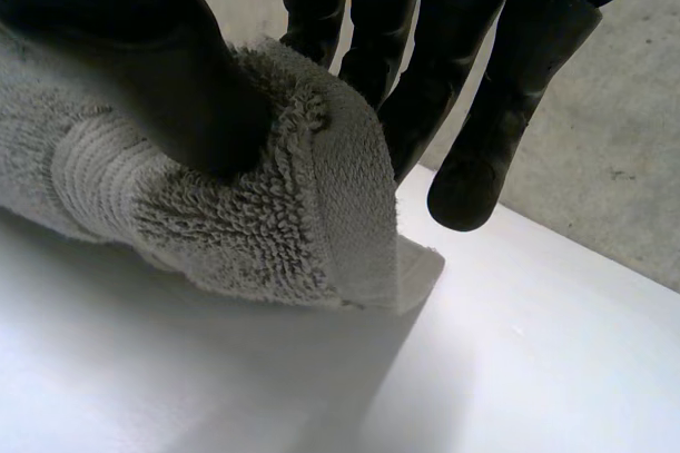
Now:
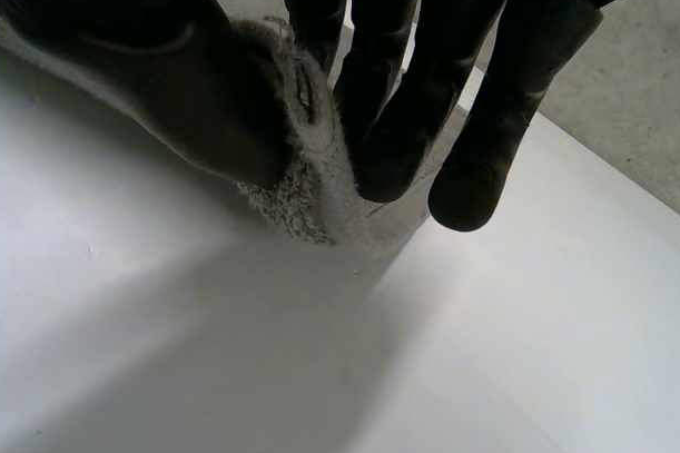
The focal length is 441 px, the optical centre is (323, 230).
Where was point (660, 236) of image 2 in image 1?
[614, 296]
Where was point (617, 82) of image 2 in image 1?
[540, 158]
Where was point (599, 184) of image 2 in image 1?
[546, 254]
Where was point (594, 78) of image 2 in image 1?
[520, 157]
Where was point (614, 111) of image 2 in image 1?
[545, 183]
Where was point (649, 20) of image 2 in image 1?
[552, 104]
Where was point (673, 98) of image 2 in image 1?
[592, 166]
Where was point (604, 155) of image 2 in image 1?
[547, 223]
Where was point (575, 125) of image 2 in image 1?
[514, 200]
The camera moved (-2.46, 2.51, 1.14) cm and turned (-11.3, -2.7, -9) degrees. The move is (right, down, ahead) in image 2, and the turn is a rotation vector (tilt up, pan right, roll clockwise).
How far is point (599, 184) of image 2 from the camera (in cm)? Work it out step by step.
In image 1: (546, 254)
Lens distortion: small
With the camera's turn undone = (546, 254) rotated by (11.3, 2.7, 9) degrees = (573, 204)
Disparity in x = 573 - 599 = -26 px
Pixels from centre = 573 - 323 = 250 px
Depth = (focal length * move right - pixels from centre * move ahead) / disparity = (441 * (-2.46) - 250 * 1.14) / (-26) = (-1084.86 - 285) / (-26) = -1369.86 / (-26) = 52.7 cm
